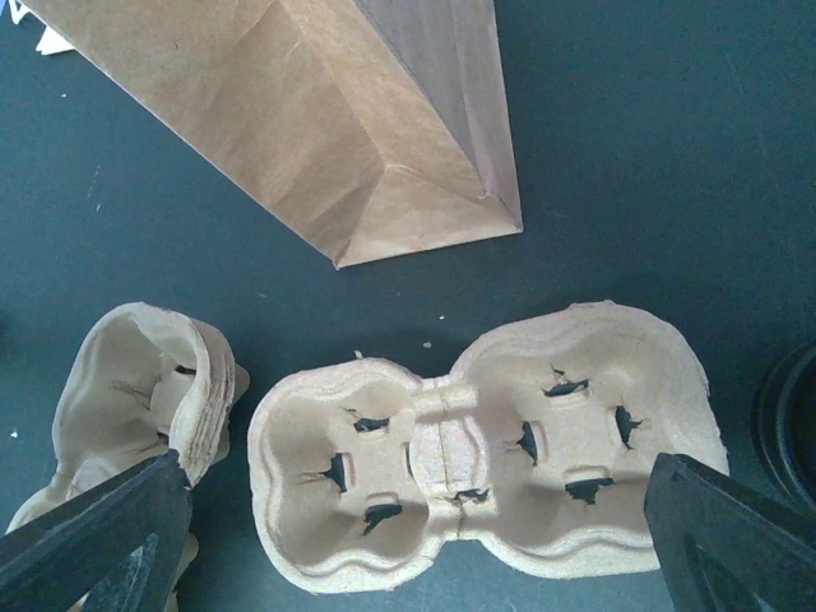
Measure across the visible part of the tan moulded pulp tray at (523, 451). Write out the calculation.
True size ~ 21.3 cm
Opposite edges: (249, 474), (716, 427)
Apparent size = sqrt((716 - 249)**2 + (474 - 427)**2) = 469 px
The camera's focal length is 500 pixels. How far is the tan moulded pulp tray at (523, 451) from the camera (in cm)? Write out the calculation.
Distance from the camera = focal length * true size / apparent size = 500 * 21.3 / 469 = 22.7 cm
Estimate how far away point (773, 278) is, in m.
0.226
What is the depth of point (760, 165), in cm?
23.8
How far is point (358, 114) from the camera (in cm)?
22.2
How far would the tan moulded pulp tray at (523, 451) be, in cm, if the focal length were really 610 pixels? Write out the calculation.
Distance from the camera = focal length * true size / apparent size = 610 * 21.3 / 469 = 27.7 cm
